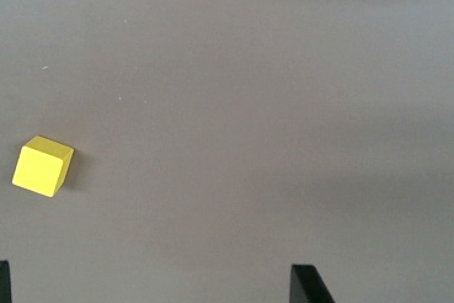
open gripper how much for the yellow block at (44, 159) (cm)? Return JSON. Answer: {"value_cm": 5.5}
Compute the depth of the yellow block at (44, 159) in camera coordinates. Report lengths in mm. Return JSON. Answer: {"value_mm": 539}
